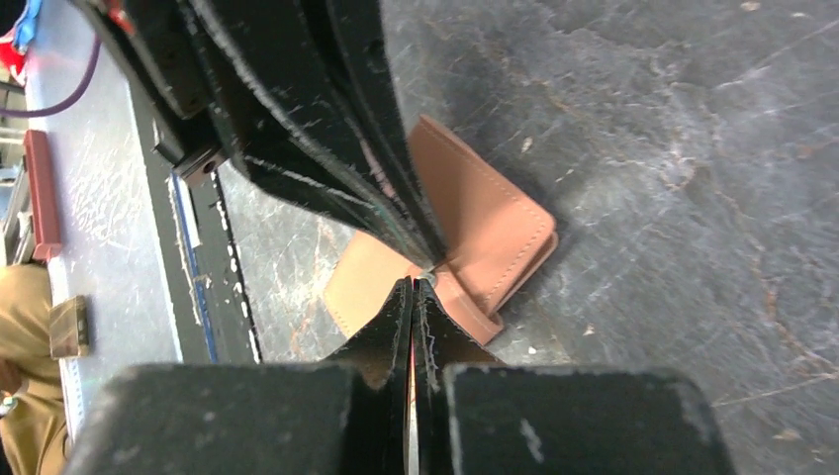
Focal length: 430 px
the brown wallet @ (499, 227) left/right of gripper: right
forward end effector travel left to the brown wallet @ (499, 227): 2.1 centimetres
